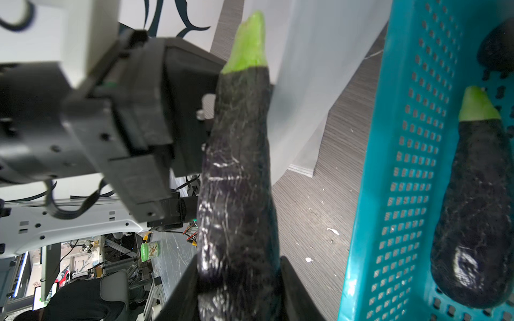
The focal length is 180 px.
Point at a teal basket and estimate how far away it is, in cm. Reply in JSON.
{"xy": [438, 31], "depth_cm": 13.1}
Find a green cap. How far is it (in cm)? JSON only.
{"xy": [247, 55], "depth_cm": 7.7}
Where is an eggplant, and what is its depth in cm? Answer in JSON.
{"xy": [240, 285], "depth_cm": 6.2}
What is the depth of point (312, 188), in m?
0.27
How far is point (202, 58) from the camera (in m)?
0.09
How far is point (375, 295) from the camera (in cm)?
14.2
